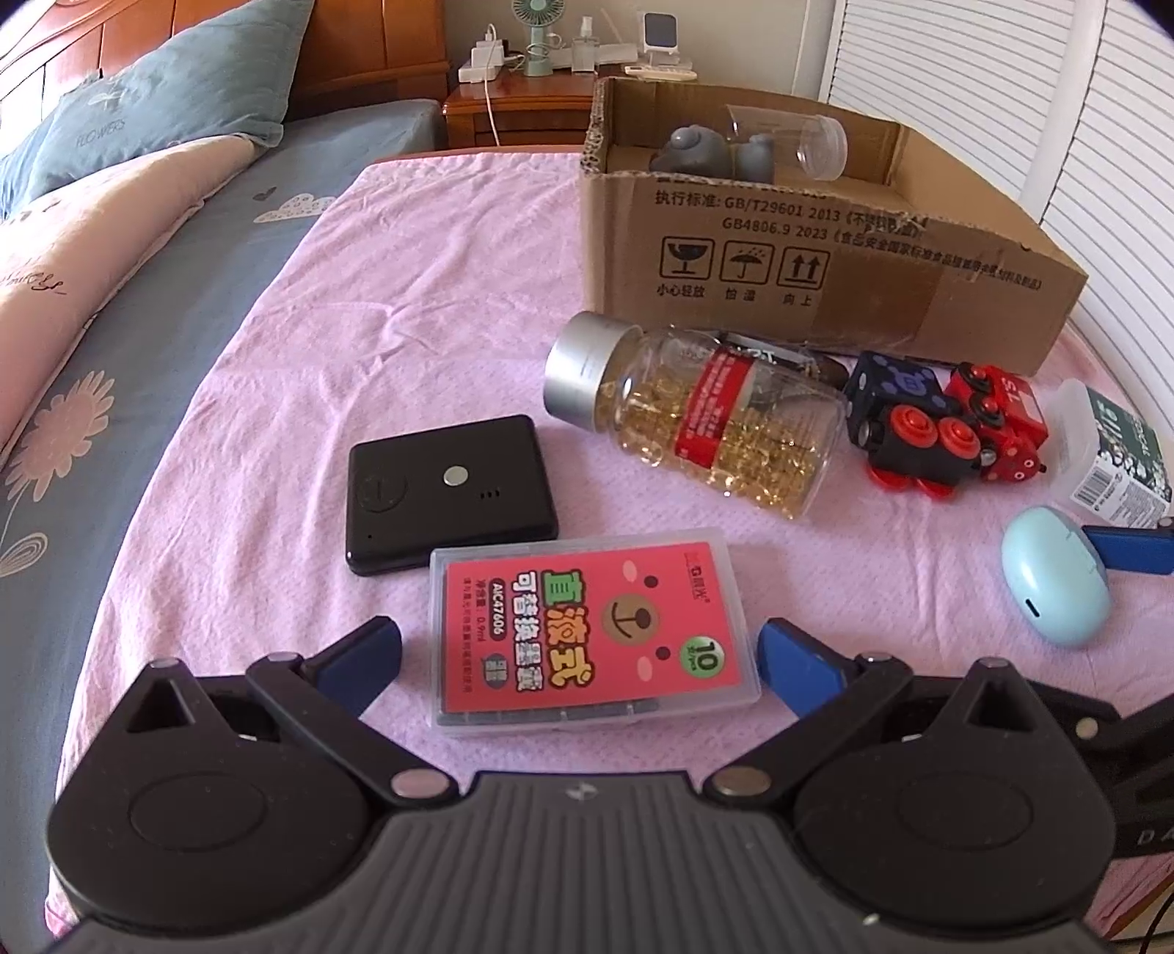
[request] the depth at the nightstand?
[A] 44.6 centimeters
[B] 27.4 centimeters
[C] 72.5 centimeters
[reply] [C]
[request] How big is the red label along its longest side?
[A] 2.8 centimeters
[B] 7.8 centimeters
[C] 4.7 centimeters
[reply] [B]
[request] What's farther from the viewpoint: the red label or the pink cloth?
[A] the pink cloth
[B] the red label
[reply] [A]
